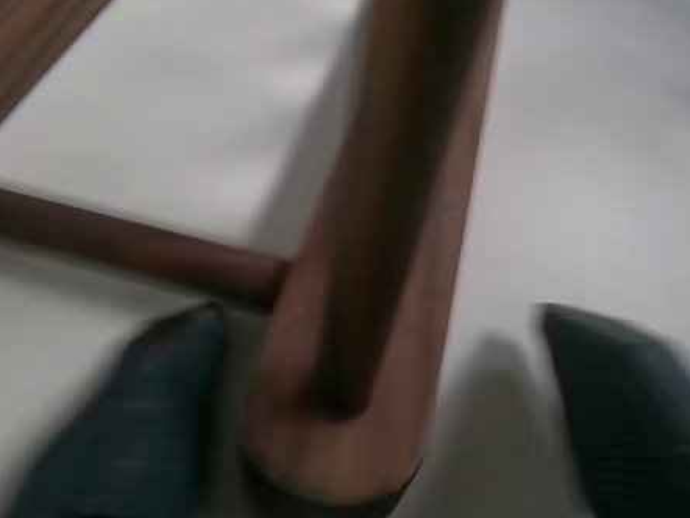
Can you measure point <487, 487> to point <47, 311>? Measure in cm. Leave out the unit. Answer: 7.6
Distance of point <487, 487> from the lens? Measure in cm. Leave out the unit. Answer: 8.9
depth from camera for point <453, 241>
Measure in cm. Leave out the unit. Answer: 10.9
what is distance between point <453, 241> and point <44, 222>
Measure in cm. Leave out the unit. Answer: 7.1
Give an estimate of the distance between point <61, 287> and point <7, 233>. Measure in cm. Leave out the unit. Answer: 1.4
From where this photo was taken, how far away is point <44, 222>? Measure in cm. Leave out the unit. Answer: 10.5
